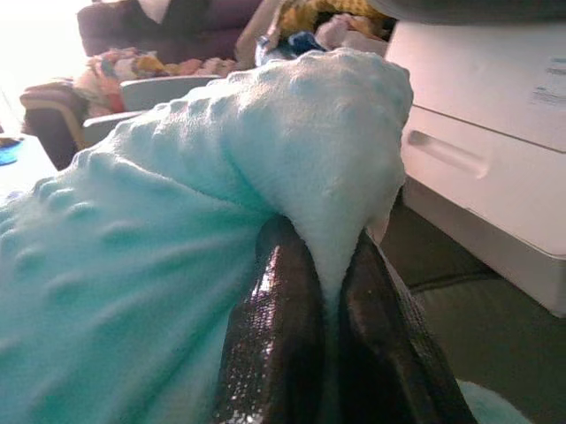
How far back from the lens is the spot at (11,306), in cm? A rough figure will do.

~9 centimetres

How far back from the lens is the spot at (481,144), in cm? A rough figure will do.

~40 centimetres

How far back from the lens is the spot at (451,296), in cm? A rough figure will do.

~46 centimetres

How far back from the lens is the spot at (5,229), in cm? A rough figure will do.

~12 centimetres

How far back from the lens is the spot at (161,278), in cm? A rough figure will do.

~9 centimetres

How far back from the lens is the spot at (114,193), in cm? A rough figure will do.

~11 centimetres

